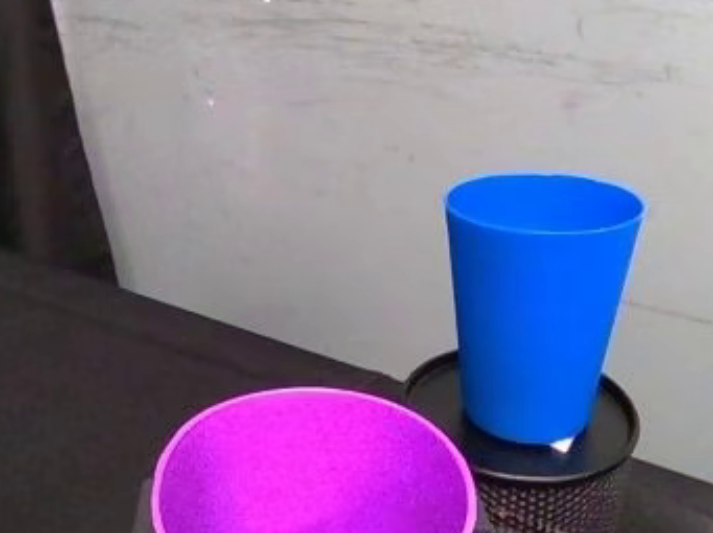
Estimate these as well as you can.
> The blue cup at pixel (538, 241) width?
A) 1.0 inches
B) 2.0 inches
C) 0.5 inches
B
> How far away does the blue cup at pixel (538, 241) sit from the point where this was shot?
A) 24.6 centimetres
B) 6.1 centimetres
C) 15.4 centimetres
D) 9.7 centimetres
A
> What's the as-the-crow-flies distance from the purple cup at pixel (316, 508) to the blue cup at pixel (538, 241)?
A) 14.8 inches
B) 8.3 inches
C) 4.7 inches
C
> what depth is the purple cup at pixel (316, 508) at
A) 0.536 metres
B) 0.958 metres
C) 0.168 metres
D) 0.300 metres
C
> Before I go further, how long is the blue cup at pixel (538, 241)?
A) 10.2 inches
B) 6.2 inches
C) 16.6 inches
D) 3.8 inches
D
